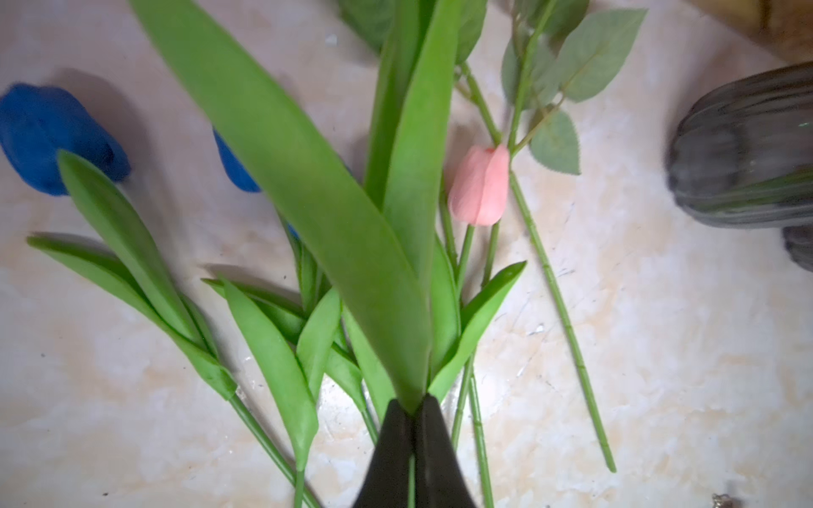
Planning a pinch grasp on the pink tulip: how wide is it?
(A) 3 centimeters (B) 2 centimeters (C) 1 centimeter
A
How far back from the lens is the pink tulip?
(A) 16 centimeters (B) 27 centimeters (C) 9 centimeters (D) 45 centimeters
A
